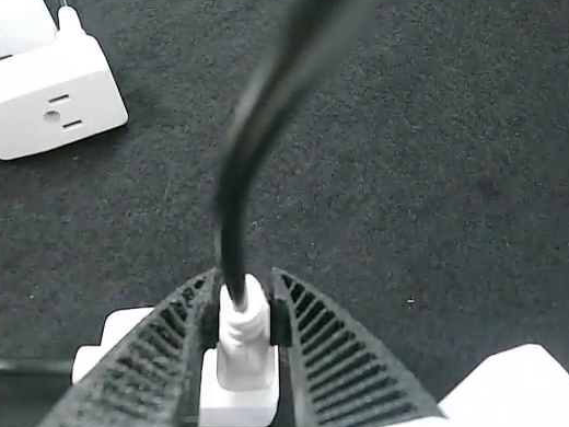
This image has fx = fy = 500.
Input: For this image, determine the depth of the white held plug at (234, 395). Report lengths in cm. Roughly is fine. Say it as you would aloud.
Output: thirteen centimetres
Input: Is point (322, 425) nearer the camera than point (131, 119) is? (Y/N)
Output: Y
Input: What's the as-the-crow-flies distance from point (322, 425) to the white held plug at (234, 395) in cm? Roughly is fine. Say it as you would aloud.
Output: five centimetres
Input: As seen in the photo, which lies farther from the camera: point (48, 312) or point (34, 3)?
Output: point (34, 3)
